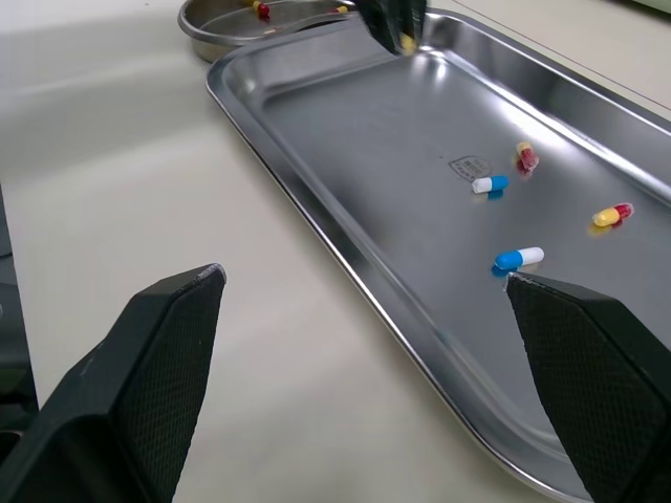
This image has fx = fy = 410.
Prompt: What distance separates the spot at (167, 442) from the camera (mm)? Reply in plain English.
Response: The distance from the camera to the spot at (167, 442) is 66 mm.

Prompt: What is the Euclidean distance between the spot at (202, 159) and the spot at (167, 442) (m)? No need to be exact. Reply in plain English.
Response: The distance separating the spot at (202, 159) and the spot at (167, 442) is roughly 0.19 m.

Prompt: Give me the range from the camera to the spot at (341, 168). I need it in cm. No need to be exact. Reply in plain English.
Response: In this image, the depth of the spot at (341, 168) is roughly 23 cm.

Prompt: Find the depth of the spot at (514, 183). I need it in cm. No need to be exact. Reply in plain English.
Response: The distance between the lens and the spot at (514, 183) is 23 cm.

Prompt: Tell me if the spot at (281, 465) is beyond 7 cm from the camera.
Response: Yes.

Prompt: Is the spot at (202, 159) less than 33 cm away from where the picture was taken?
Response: Yes.

